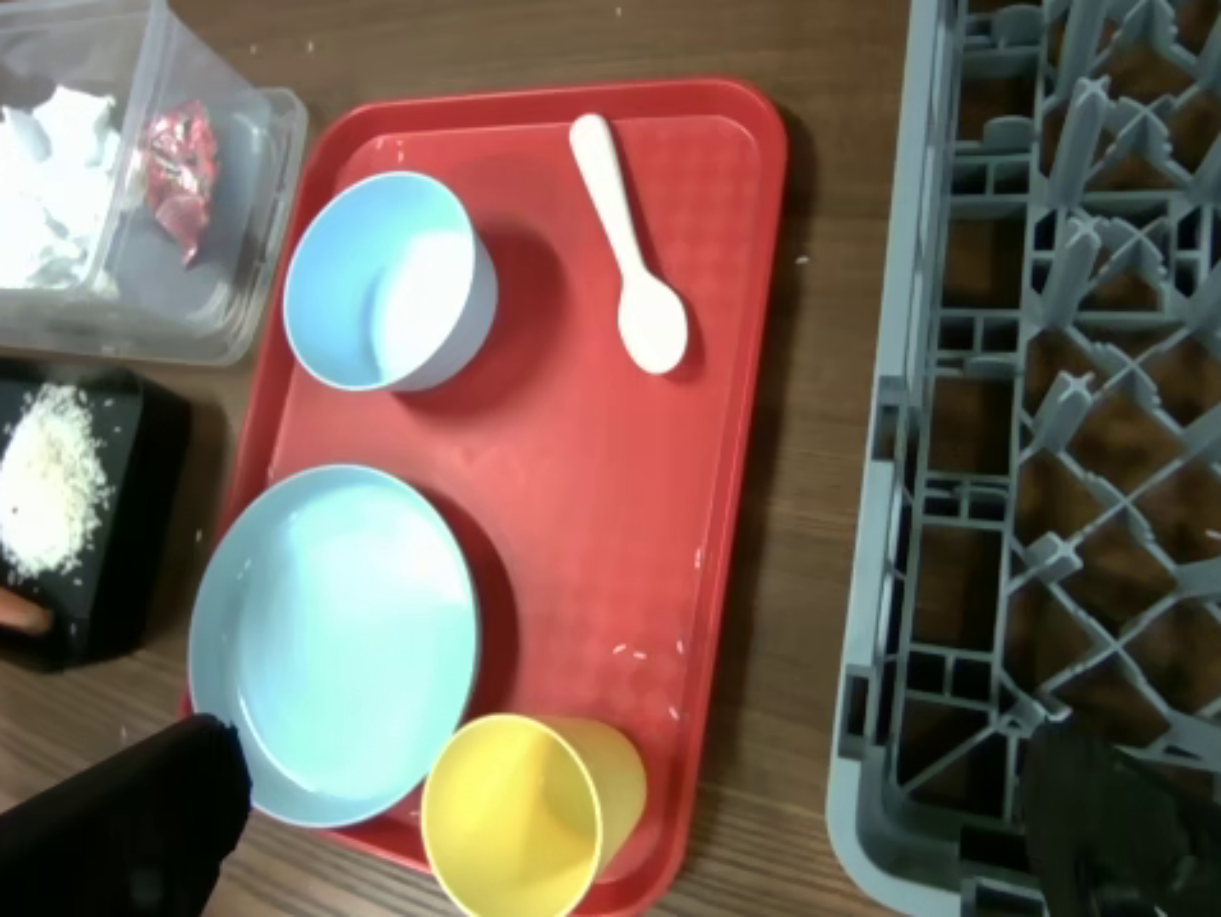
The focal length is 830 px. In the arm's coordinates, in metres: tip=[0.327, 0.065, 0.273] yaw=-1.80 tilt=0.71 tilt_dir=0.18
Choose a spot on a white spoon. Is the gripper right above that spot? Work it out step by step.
White spoon: at (650, 305)
Going straight down, the gripper lands at: (841, 669)
Offset right in the image ≈ -0.085 m
Offset up in the image ≈ 0.174 m
Image right, in the arm's axes = (cos(yaw), sin(yaw)) = (cos(-1.80), sin(-1.80)) = (-0.227, -0.974)
Image up, in the arm's axes = (-sin(yaw), cos(yaw)) = (0.974, -0.227)
Move = offset right × image right + offset up × image up = -0.085 × (-0.227, -0.974) + 0.174 × (0.974, -0.227) = (0.189, 0.043) m
Target = tip + move = (0.327, 0.065) + (0.189, 0.043) = (0.516, 0.108) m
Distance to move = √(0.189² + 0.043²) = 0.194 m
Lined up (within 0.02 m)? 0.194 ≥ 0.02, so no
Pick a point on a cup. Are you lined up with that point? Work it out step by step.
Cup: at (537, 785)
Going straight down, the gripper lands at: (841, 669)
Offset right in the image ≈ -0.131 m
Offset up in the image ≈ -0.052 m
Image right, in the arm's axes = (cos(yaw), sin(yaw)) = (cos(-1.80), sin(-1.80)) = (-0.227, -0.974)
Image up, in the arm's axes = (-sin(yaw), cos(yaw)) = (0.974, -0.227)
Move = offset right × image right + offset up × image up = -0.131 × (-0.227, -0.974) + (-0.052) × (0.974, -0.227) = (-0.021, 0.139) m
Target = tip + move = (0.327, 0.065) + (-0.021, 0.139) = (0.306, 0.204) m
Distance to move = √((-0.021)² + 0.139²) = 0.141 m
Lined up (within 0.02 m)? 0.141 ≥ 0.02, so no
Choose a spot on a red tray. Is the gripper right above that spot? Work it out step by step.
Red tray: at (570, 455)
Going straight down, the gripper lands at: (841, 669)
Offset right in the image ≈ -0.130 m
Offset up in the image ≈ 0.102 m
Image right, in the arm's axes = (cos(yaw), sin(yaw)) = (cos(-1.80), sin(-1.80)) = (-0.227, -0.974)
Image up, in the arm's axes = (-sin(yaw), cos(yaw)) = (0.974, -0.227)
Move = offset right × image right + offset up × image up = -0.130 × (-0.227, -0.974) + 0.102 × (0.974, -0.227) = (0.129, 0.103) m
Target = tip + move = (0.327, 0.065) + (0.129, 0.103) = (0.456, 0.168) m
Distance to move = √(0.129² + 0.103²) = 0.165 m
Lined up (within 0.02 m)? 0.165 ≥ 0.02, so no
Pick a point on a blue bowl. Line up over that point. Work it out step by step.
Blue bowl: at (389, 287)
Going straight down, the gripper lands at: (841, 669)
Offset right in the image ≈ -0.246 m
Offset up in the image ≈ 0.208 m
Image right, in the arm's axes = (cos(yaw), sin(yaw)) = (cos(-1.80), sin(-1.80)) = (-0.227, -0.974)
Image up, in the arm's axes = (-sin(yaw), cos(yaw)) = (0.974, -0.227)
Move = offset right × image right + offset up × image up = -0.246 × (-0.227, -0.974) + 0.208 × (0.974, -0.227) = (0.258, 0.192) m
Target = tip + move = (0.327, 0.065) + (0.258, 0.192) = (0.585, 0.257) m
Distance to move = √(0.258² + 0.192²) = 0.322 m
Lined up already (within 0.02 m)? 0.322 ≥ 0.02, so no
